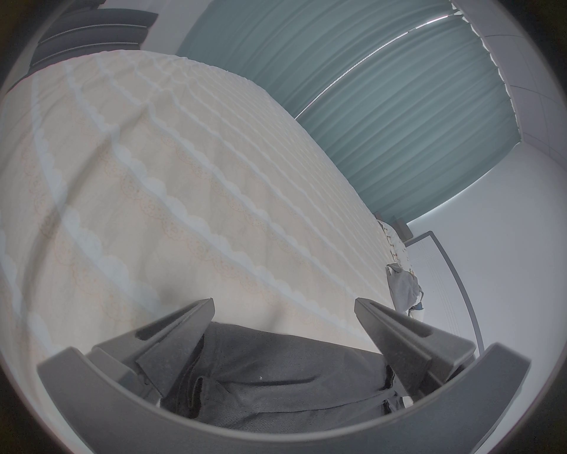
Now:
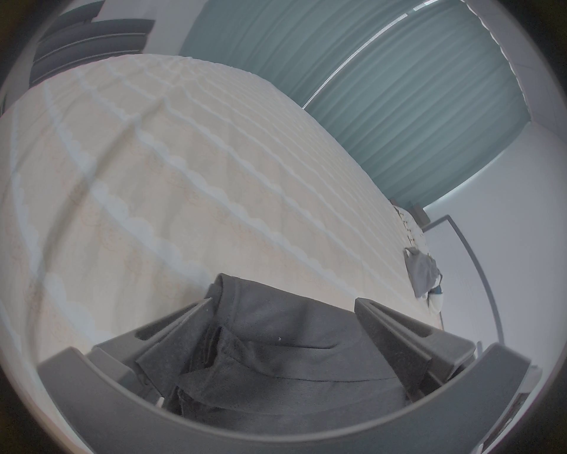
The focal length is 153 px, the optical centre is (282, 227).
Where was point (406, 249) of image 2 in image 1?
[388, 266]
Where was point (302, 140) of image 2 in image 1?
[293, 155]
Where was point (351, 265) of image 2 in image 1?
[334, 292]
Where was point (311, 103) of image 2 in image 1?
[304, 114]
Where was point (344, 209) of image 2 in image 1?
[330, 231]
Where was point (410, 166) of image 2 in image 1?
[397, 182]
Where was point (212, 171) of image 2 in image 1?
[193, 197]
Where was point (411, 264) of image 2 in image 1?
[393, 283]
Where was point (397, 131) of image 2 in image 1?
[387, 147]
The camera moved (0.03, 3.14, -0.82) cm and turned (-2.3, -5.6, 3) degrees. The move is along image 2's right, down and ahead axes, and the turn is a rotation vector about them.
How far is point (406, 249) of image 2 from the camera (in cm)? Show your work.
Match in image 1: (388, 266)
Lens distortion: too large to triangulate
Depth ~ 60.7 cm
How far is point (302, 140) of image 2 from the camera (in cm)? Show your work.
Match in image 1: (293, 155)
Lens distortion: too large to triangulate
Depth ~ 42.5 cm
